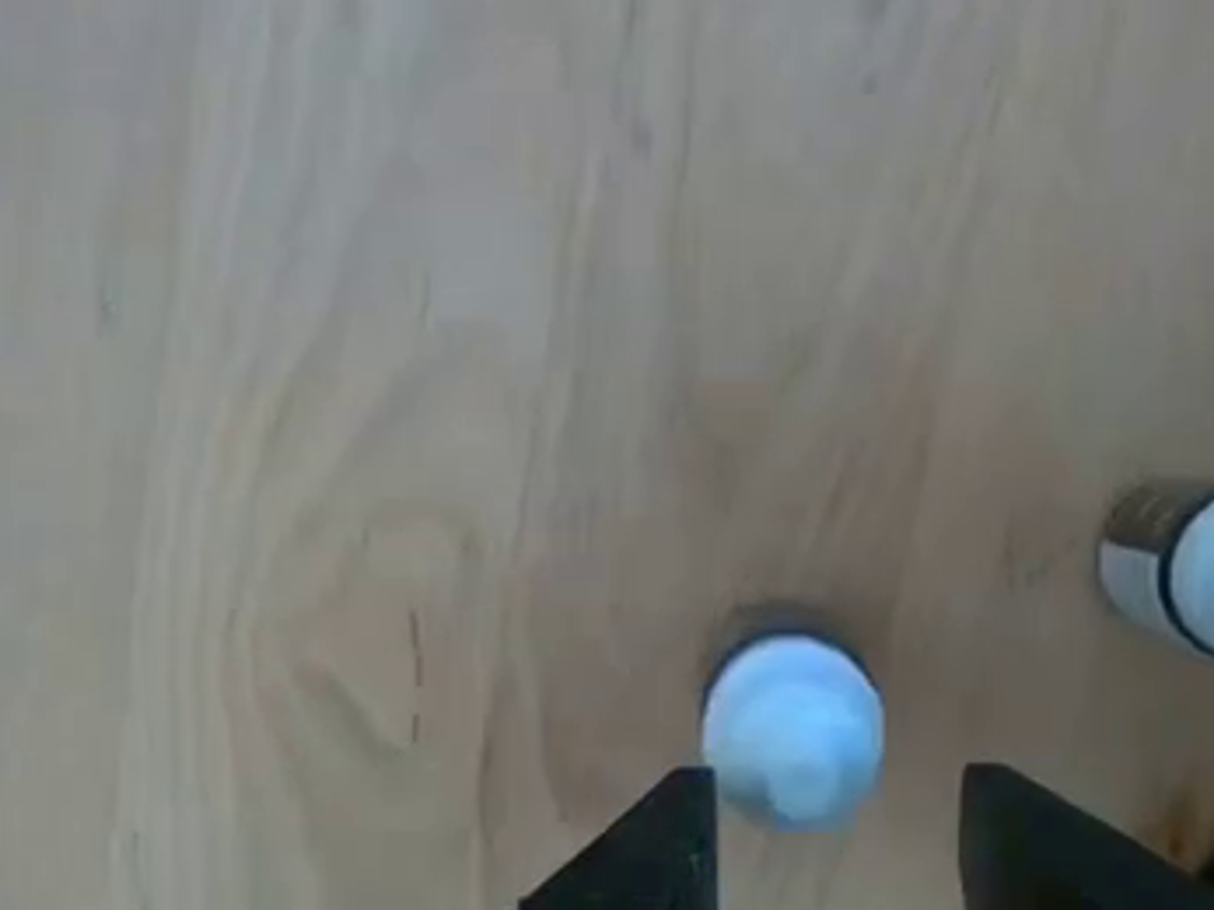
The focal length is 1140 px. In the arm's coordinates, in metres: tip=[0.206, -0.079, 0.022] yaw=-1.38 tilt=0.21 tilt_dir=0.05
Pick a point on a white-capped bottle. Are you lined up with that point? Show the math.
White-capped bottle: pixel (792, 722)
Going straight down, the gripper lands at: (831, 804)
Error right in the image ≈ -0.003 m
Error up in the image ≈ 0.009 m
Image right, in the arm's axes = (cos(yaw), sin(yaw)) = (cos(-1.38), sin(-1.38)) = (0.190, -0.982)
Image up, in the arm's axes = (-sin(yaw), cos(yaw)) = (0.982, 0.190)
Move = error right · image right + error up · image up = -0.003 · (0.190, -0.982) + 0.009 · (0.982, 0.190) = (0.008, 0.005) m
Goal = tip + move = (0.206, -0.079) + (0.008, 0.005) = (0.214, -0.074) m
Distance to move = √(0.008² + 0.005²) = 0.009 m
Lined up (within 0.02 m)? 0.009 < 0.02, so yes
